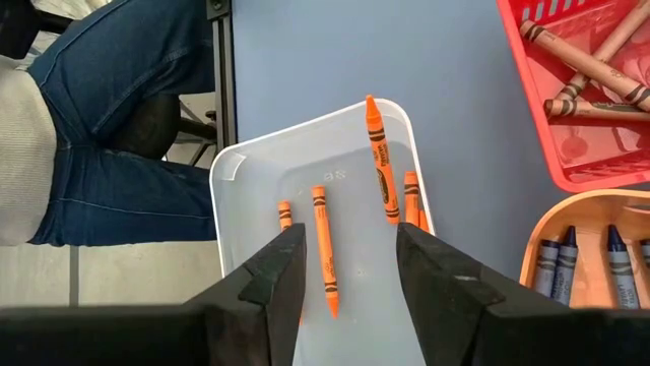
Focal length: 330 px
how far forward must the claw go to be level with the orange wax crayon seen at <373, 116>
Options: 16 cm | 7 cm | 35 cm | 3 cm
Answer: 7 cm
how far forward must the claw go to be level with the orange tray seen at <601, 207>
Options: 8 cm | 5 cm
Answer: 5 cm
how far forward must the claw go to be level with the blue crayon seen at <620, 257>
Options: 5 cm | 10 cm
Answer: 5 cm
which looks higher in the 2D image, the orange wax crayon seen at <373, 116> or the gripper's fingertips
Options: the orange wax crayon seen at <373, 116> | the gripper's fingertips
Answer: the orange wax crayon seen at <373, 116>
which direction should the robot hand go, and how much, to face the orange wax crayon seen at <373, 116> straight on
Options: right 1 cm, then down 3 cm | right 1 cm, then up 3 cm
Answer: right 1 cm, then up 3 cm
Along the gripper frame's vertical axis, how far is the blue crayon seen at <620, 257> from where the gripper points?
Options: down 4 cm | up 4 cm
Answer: down 4 cm
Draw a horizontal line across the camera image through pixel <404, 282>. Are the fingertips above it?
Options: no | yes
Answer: yes
